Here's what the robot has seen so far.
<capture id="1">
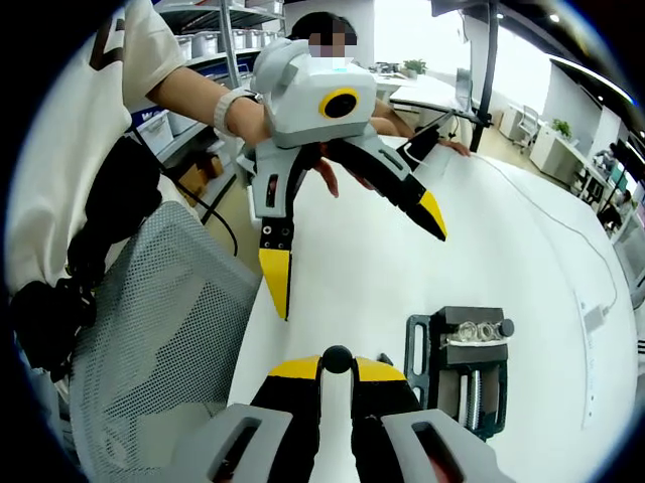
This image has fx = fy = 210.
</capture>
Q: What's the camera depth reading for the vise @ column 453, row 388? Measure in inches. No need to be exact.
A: 6in
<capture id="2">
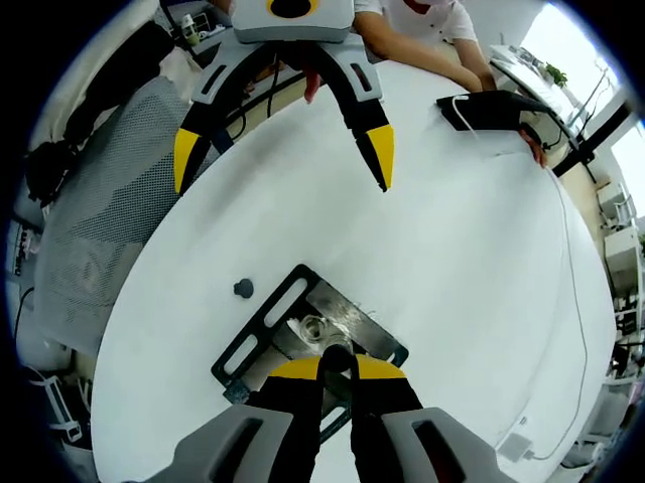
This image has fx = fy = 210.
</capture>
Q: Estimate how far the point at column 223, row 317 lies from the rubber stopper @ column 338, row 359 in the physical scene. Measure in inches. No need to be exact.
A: 5in
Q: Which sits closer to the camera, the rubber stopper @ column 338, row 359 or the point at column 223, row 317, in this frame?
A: The rubber stopper @ column 338, row 359
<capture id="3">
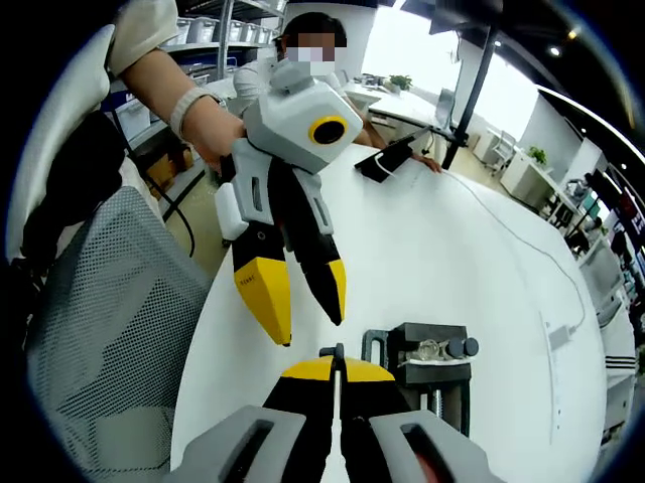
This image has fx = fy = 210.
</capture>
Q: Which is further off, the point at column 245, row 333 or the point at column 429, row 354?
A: The point at column 245, row 333
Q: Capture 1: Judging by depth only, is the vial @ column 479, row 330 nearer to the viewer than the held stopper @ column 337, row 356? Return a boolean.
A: False
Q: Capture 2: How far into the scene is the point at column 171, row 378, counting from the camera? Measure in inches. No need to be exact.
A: 7in
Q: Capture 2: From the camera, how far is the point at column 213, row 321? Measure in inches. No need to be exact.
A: 7in
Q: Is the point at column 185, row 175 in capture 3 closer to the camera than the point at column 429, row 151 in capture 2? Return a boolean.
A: False
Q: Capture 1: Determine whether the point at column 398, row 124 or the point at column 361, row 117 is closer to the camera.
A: The point at column 361, row 117
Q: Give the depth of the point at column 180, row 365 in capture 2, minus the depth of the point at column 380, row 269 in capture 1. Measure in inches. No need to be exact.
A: -4in
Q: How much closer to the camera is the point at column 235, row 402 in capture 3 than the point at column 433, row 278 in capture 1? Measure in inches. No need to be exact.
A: 4in
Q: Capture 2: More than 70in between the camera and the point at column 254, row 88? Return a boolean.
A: False
